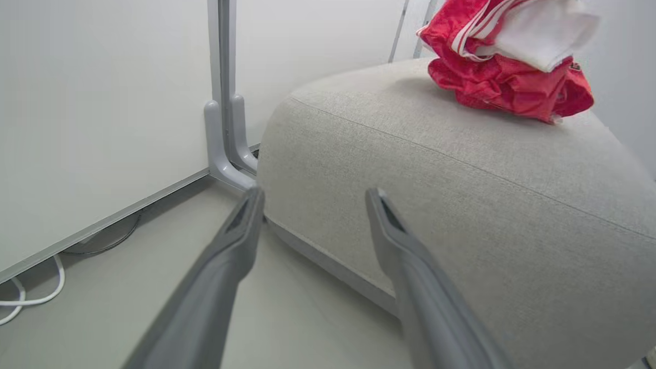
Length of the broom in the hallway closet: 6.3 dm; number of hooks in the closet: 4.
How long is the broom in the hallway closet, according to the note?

The broom in the hallway closet is 6.3 dm long.

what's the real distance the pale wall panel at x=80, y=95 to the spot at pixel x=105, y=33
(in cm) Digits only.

9.7

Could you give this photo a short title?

Gripper Beside a Padded Seat

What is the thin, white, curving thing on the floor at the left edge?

A white cable

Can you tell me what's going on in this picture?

Two grey gripper fingers reach toward a rounded grey upholstered seat with a bundle of shiny red and white fabric on top, beside pale panels and a grey floor.

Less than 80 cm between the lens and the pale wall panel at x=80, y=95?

Yes.

